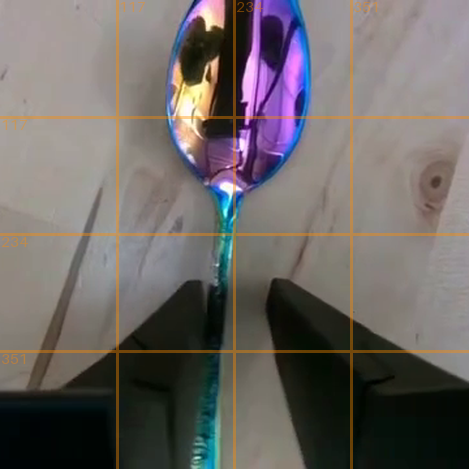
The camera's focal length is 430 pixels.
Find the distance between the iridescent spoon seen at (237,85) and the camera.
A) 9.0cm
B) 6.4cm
A
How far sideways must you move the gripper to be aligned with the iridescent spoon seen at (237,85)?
0.4cm left.
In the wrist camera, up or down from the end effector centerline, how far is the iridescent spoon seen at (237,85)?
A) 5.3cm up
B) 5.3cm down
A
